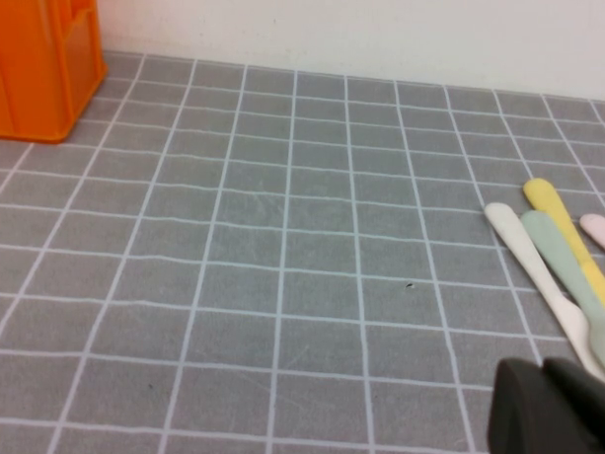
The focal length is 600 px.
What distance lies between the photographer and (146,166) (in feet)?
1.480

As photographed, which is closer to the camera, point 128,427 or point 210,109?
point 128,427

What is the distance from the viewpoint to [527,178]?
48.9 cm

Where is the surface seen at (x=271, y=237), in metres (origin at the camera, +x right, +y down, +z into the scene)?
(-0.021, 0.007, 0.402)

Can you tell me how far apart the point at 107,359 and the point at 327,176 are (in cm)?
22.0

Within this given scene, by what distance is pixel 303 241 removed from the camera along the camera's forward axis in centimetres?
40.2

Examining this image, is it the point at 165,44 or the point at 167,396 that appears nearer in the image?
the point at 167,396

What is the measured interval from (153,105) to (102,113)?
43 mm

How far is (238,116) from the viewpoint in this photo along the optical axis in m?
0.520

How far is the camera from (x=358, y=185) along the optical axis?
45.7cm

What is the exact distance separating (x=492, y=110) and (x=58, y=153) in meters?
0.386

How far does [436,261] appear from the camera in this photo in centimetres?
39.9

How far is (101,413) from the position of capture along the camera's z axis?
29.3cm

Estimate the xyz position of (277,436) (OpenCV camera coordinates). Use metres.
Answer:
(-0.012, 0.103, 0.291)

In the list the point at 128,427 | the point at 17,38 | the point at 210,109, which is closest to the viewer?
the point at 128,427

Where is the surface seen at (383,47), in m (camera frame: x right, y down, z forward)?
(0.077, -0.171, 0.578)

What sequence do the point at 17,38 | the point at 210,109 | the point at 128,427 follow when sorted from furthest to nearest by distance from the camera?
the point at 210,109
the point at 17,38
the point at 128,427

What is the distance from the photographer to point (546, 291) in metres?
0.380

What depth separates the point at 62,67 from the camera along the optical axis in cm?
43.7

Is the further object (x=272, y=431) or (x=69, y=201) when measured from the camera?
(x=69, y=201)

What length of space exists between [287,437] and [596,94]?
490mm

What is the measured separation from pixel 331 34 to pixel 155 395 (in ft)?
1.290

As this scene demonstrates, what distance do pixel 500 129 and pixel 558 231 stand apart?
0.154 m
